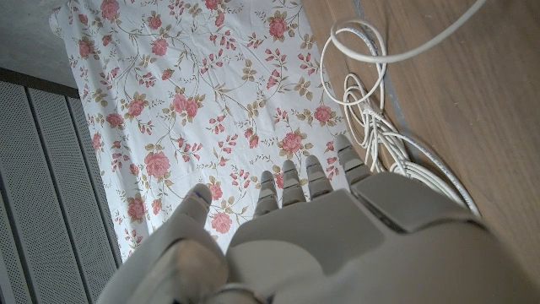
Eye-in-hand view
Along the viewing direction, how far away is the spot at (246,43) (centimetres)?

60.4 cm from the camera.

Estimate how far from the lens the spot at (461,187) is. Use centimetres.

Close to 21.4 cm.

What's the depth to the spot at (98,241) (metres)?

That's 1.182 m.

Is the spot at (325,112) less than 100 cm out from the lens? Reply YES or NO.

YES

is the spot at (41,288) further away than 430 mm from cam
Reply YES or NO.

YES

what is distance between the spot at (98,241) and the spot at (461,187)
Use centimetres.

Around 166.7 cm, point to point.

